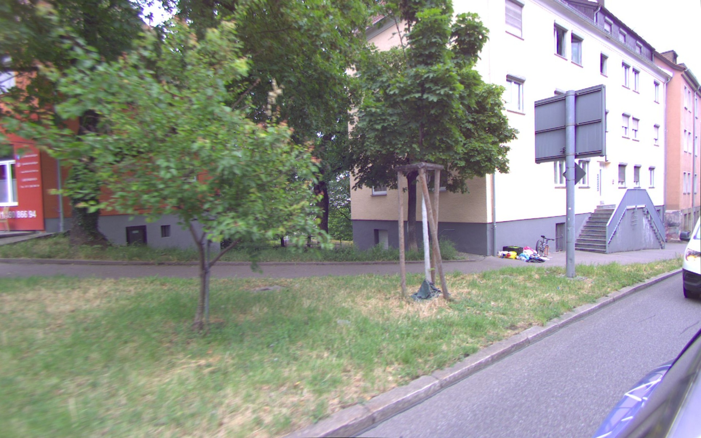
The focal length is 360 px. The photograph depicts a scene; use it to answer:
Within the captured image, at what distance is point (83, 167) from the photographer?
10.8ft

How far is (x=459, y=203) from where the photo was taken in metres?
13.5

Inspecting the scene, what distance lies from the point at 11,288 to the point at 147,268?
9.40ft

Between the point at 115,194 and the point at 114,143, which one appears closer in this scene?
the point at 115,194

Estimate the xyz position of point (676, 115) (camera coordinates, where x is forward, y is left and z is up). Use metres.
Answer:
(24.98, -22.79, 6.59)

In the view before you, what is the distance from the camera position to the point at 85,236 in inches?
383

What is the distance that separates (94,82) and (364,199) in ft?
50.9

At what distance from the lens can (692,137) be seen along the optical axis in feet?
86.8

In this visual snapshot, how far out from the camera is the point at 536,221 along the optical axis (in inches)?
575

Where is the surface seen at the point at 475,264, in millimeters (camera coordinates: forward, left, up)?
(10567, -3773, -1407)

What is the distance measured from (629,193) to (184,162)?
65.4 feet

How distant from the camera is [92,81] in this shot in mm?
2717

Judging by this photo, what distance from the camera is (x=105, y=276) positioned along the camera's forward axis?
777cm

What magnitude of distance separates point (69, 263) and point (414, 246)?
38.5 ft

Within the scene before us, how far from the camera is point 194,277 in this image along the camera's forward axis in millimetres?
7398

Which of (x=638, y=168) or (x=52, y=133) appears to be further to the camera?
(x=638, y=168)

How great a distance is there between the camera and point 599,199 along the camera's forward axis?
1809 cm

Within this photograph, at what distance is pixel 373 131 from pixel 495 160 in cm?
724

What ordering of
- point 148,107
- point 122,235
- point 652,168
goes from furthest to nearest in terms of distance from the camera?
1. point 652,168
2. point 122,235
3. point 148,107

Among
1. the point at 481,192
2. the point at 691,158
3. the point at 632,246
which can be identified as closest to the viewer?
the point at 481,192

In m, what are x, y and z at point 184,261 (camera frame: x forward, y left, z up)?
(9.20, 4.09, -1.13)

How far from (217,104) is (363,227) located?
50.3 ft
